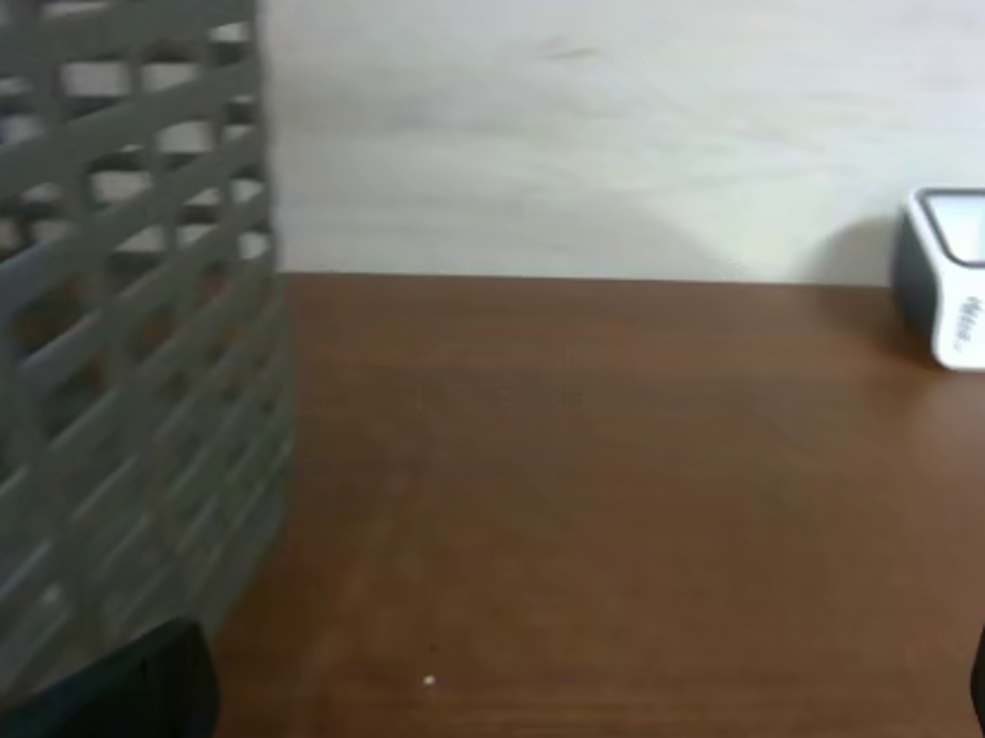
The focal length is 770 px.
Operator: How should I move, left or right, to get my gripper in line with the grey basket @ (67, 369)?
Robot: left
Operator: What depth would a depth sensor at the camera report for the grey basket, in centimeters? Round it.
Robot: about 19 cm
